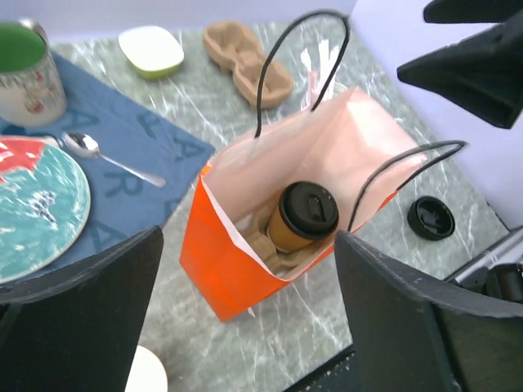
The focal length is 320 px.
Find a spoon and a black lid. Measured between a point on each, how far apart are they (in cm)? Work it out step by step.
Spoon: pixel (82, 144), depth ≈ 49.9 cm
Black lid: pixel (307, 206), depth ≈ 42.7 cm
Difference across the image ≈ 35.5 cm
Depth difference = 49.9 − 42.7 = 7.2 cm
Straight-line distance = √(difference across the image² + depth difference²) = √(35.5² + 7.2²) = 36.2 cm
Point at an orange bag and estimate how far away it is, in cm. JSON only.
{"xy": [346, 146], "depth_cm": 39.7}
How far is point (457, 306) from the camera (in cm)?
6.7
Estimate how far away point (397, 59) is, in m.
0.837
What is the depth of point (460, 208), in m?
0.688
